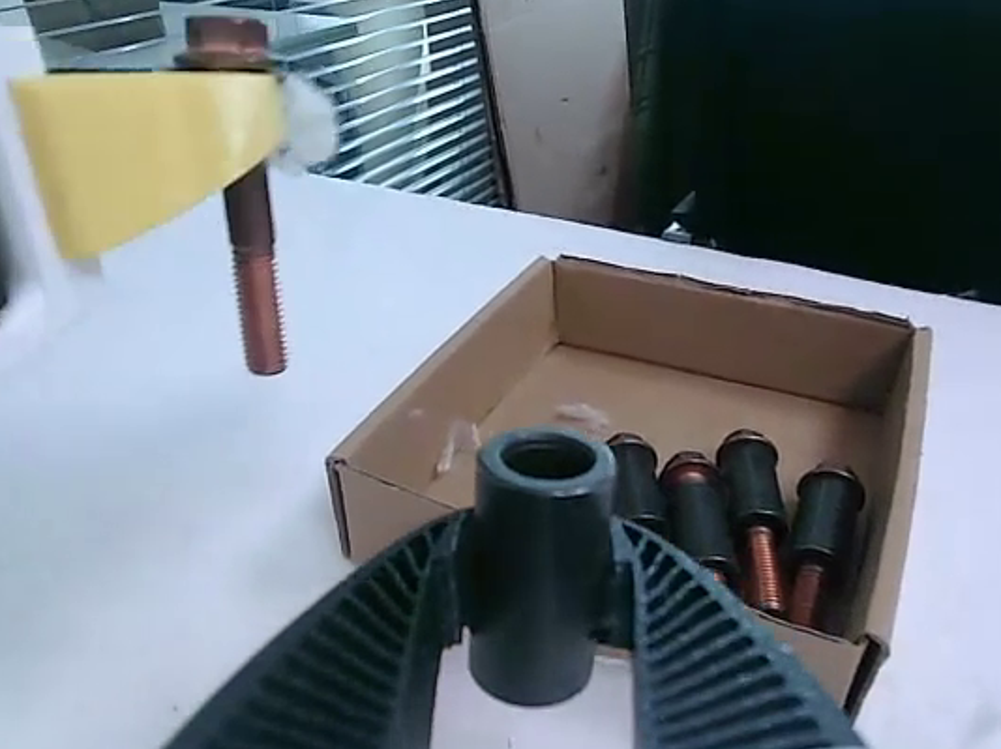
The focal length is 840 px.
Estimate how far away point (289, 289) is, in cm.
41.9
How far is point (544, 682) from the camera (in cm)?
12.7
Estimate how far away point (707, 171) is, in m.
0.679
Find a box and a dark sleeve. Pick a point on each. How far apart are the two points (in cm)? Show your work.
Box: pixel (400, 465), depth ≈ 27.3 cm
Dark sleeve: pixel (540, 560), depth ≈ 11.8 cm
Gap across the image ≈ 5.0 cm
Depth gap = 27.3 − 11.8 = 15.5 cm
Total distance = √(gap across the image² + depth gap²) = √(5.0² + 15.5²) = 16.3 cm
